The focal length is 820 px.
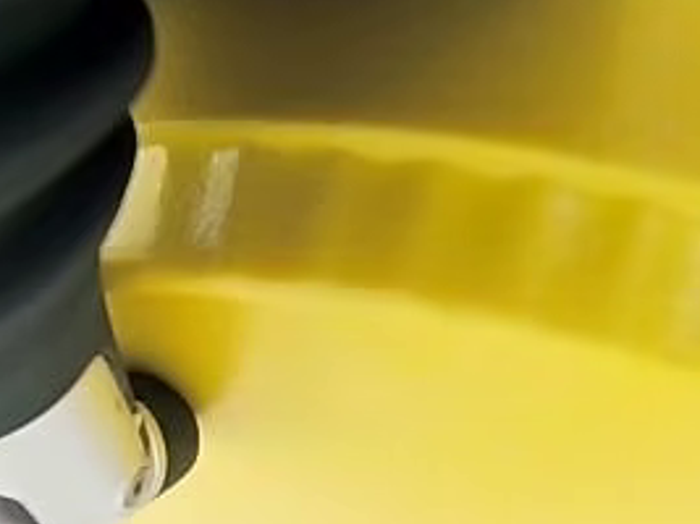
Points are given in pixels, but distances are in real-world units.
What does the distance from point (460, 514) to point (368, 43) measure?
78 mm

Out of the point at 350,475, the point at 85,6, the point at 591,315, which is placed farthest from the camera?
the point at 350,475

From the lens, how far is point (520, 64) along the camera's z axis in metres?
0.080

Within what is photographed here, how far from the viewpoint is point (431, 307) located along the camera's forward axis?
77mm

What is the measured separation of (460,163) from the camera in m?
0.078

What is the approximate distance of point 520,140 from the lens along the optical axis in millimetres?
77

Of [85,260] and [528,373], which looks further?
[528,373]

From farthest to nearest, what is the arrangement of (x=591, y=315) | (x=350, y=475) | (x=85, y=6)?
(x=350, y=475), (x=591, y=315), (x=85, y=6)

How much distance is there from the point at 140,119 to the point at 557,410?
0.056 metres

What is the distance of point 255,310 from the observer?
100 mm

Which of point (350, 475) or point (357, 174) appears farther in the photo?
point (350, 475)

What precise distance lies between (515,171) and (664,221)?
0.047 ft

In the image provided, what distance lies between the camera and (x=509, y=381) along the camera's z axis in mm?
93

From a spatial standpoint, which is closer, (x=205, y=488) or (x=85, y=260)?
(x=85, y=260)

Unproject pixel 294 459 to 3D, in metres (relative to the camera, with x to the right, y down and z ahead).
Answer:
(-0.009, 0.031, 0.129)

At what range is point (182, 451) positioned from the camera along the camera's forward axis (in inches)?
4.78

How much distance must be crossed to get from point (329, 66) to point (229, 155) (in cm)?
1.3

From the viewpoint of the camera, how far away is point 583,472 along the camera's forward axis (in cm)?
10.7

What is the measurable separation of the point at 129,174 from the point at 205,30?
0.029 metres

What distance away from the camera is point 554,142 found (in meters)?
0.077

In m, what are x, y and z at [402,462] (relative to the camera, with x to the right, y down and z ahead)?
(0.008, 0.029, 0.120)

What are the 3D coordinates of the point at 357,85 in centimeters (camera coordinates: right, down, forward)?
(0.1, -1.7, 8.1)
